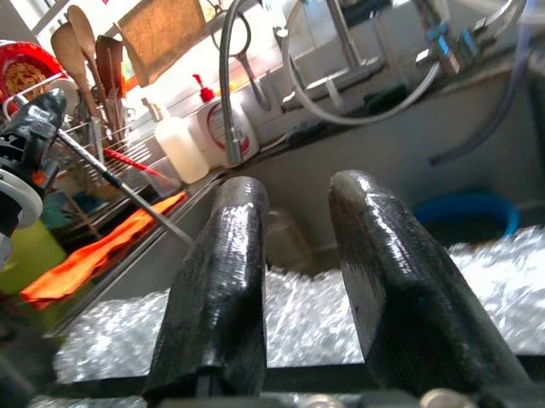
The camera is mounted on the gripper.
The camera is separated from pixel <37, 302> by 20.4 inches.
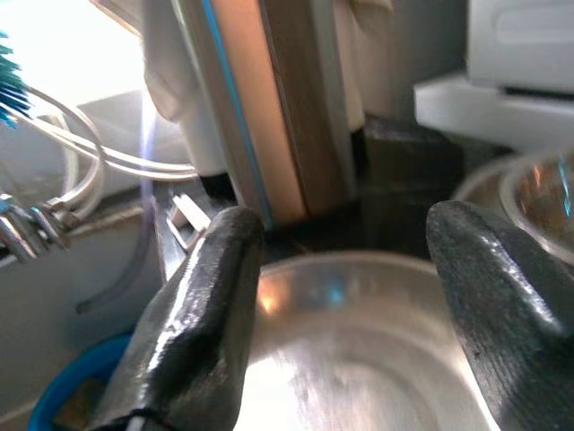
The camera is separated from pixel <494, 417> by 2.7 inches.
